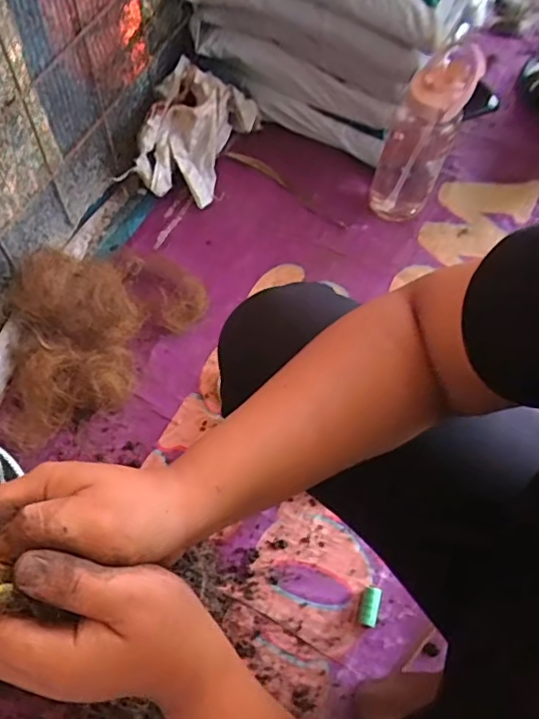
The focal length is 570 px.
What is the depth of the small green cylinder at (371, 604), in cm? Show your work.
Edges: (373, 586), (365, 628)
Real span ≈ 6.0 cm
Apparent span = √((373 - 365)² + (628 - 586)²) = 43 px
Distance = focal length × real span / apparent span = 570 × 6.0 / 43 = 79.5 cm
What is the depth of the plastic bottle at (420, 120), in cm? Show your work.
Edges: (465, 40), (385, 220)
Real span ≈ 34.1 cm
Apparent span = √((465 - 385)² + (220 - 40)²) = 197 px
Distance = focal length × real span / apparent span = 570 × 34.1 / 197 = 98.7 cm
